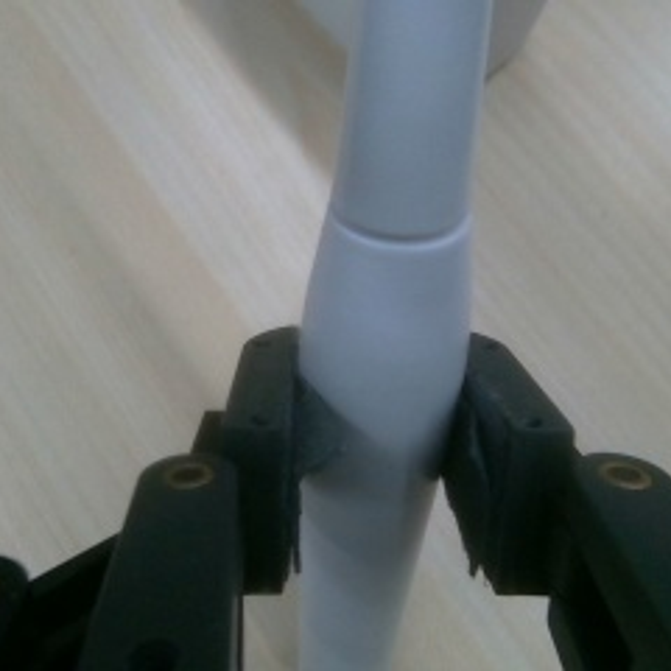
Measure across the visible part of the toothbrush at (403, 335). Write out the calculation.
Physical size ≈ 2.2 cm
Opposite edges: (304, 329), (466, 340)
Size in the image = √((466 - 304)² + (340 - 329)²) = 162 px
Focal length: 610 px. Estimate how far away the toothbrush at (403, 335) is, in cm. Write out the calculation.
Depth = focal length × physical size / size in the image = 610 × 2.2 / 162 = 8.3 cm
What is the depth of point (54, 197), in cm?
21.9
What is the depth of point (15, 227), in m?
0.22
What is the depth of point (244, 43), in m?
0.23
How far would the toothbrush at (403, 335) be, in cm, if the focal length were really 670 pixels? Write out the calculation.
Depth = focal length × physical size / size in the image = 670 × 2.2 / 162 = 9.1 cm
